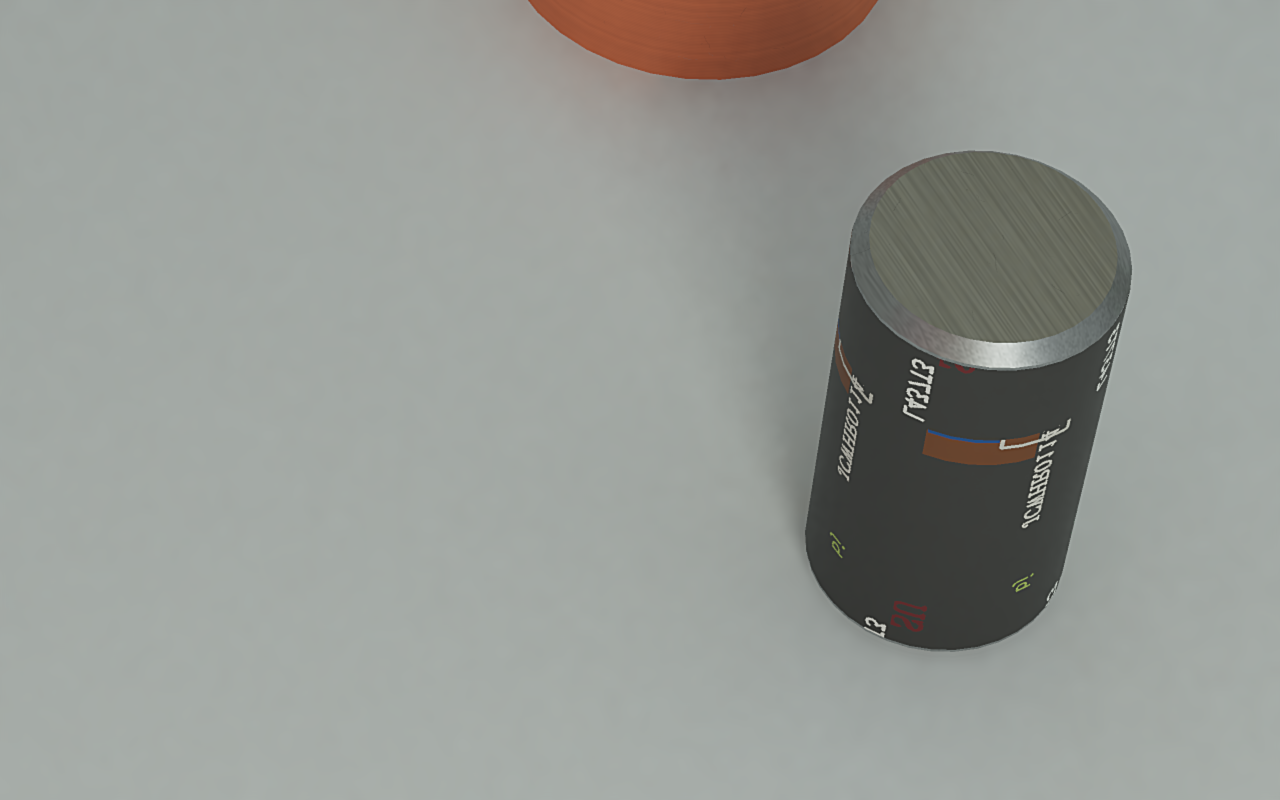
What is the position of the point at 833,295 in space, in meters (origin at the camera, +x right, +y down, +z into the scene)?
(0.052, -0.028, 1.121)

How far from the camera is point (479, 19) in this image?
1.175m

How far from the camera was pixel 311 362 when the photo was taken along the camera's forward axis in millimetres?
1096

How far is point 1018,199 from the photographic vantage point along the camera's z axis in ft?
3.226

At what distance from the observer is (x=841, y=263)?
1128mm

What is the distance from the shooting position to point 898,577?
1.026 m

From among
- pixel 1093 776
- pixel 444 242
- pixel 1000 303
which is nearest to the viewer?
pixel 1000 303

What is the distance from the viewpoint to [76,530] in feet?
3.471

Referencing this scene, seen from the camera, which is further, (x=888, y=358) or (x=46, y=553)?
(x=46, y=553)

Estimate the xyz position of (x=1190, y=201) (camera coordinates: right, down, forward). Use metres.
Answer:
(0.151, -0.054, 1.149)

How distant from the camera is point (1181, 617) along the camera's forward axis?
1062 mm

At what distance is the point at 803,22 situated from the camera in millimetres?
1158

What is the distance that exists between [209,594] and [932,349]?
20.5 cm

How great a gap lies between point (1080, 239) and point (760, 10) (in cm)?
19.6

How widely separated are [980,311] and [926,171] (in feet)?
0.142

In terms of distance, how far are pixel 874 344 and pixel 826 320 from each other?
0.471 ft

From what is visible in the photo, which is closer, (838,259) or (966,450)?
(966,450)
